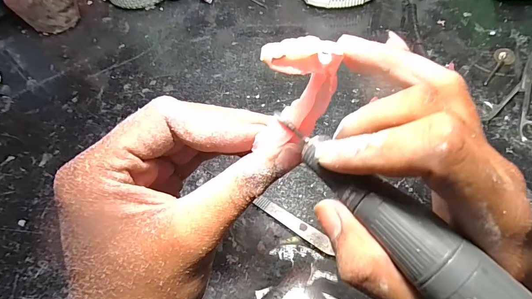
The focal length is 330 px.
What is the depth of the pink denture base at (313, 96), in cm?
14.8
